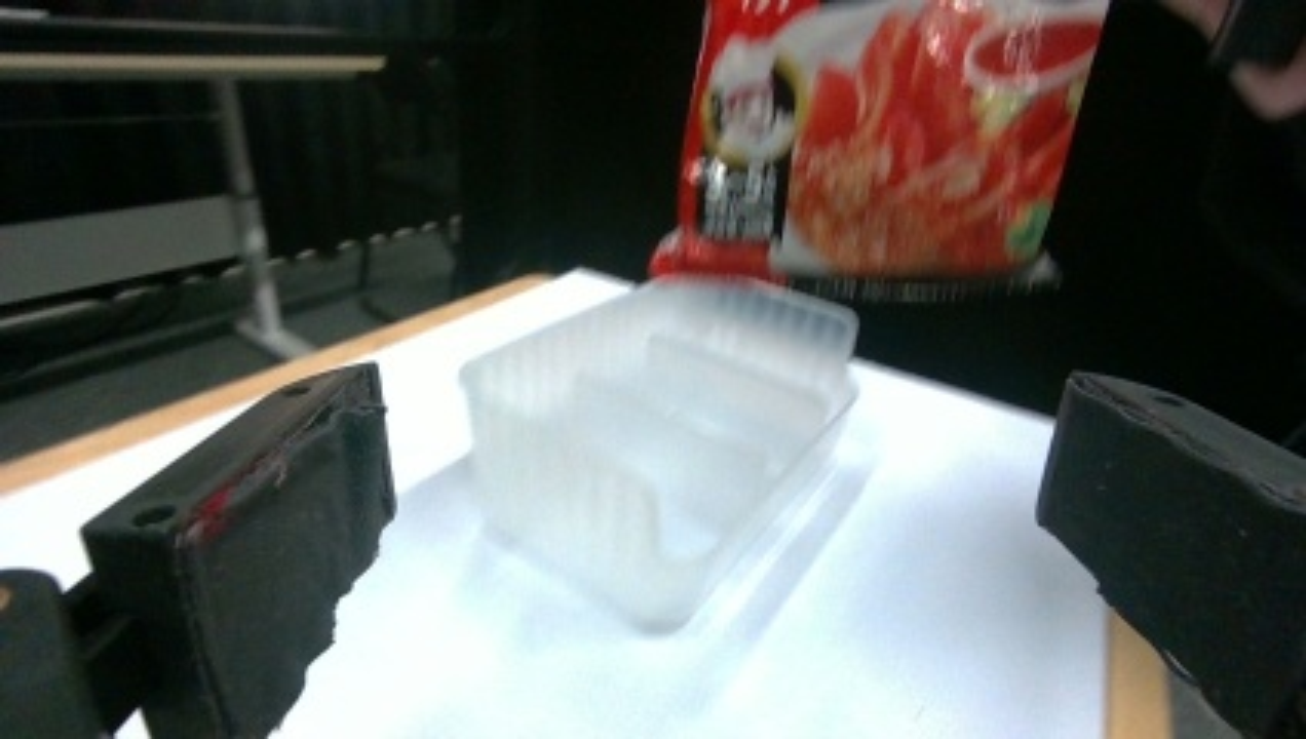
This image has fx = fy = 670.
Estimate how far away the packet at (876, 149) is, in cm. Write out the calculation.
Physical span ≈ 13.3 cm
Opposite edges: (685, 149), (1067, 149)
Span in the image = 1067 − 685 = 382 px
Depth = focal length × physical span / span in the image = 670 × 13.3 / 382 = 23.3 cm
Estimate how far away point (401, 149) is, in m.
2.423
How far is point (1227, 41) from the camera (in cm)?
24.0
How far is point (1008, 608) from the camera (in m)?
0.346
